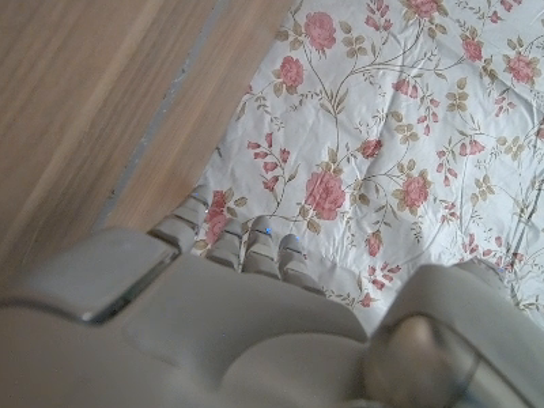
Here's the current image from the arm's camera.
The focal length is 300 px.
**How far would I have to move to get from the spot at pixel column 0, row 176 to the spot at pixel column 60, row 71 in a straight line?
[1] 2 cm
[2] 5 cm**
[2]

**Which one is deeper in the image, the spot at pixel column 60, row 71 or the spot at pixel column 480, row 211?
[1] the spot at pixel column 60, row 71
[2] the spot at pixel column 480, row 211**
[2]

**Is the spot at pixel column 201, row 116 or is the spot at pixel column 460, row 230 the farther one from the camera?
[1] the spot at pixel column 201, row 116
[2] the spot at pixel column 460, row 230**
[2]

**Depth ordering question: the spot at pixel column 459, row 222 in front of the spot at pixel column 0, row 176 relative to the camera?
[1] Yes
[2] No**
[2]

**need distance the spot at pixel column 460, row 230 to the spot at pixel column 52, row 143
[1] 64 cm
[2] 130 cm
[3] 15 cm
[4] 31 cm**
[1]

